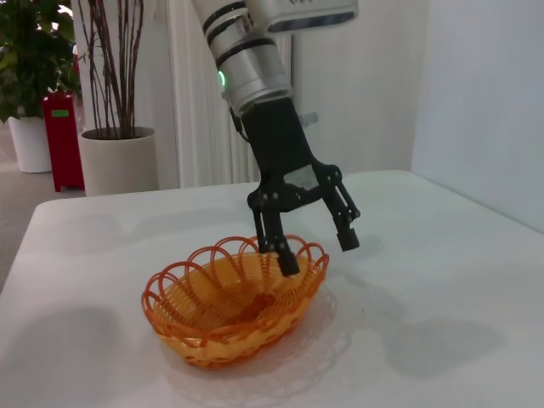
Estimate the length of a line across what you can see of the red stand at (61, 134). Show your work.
Physical size ≈ 57.0 cm
Opposite edges: (56, 92), (68, 189)
Apparent size = √((68 - 56)² + (189 - 92)²) = 98 px
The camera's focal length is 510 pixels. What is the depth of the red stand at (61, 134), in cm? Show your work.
Distance = focal length × physical size / apparent size = 510 × 57.0 / 98 = 296.6 cm
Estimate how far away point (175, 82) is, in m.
1.65
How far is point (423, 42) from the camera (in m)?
0.83
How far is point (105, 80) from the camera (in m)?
2.27
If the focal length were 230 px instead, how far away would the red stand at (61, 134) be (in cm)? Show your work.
Distance = focal length × physical size / apparent size = 230 × 57.0 / 98 = 133.8 cm
